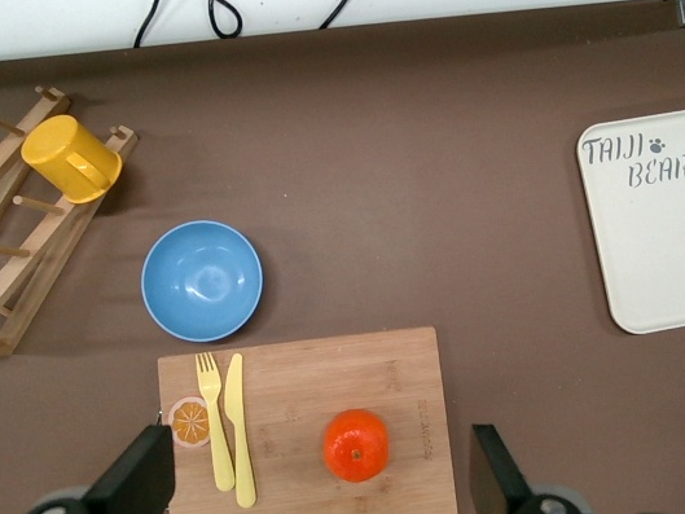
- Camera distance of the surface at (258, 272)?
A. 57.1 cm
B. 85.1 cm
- A
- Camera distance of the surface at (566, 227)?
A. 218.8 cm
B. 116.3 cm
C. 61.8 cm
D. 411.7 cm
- C
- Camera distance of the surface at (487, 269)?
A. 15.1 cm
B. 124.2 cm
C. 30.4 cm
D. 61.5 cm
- D
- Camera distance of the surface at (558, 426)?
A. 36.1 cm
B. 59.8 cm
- B
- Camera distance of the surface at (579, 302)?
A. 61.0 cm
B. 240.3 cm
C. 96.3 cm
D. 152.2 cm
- A
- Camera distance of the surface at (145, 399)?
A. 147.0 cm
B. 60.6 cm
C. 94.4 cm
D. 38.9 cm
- B
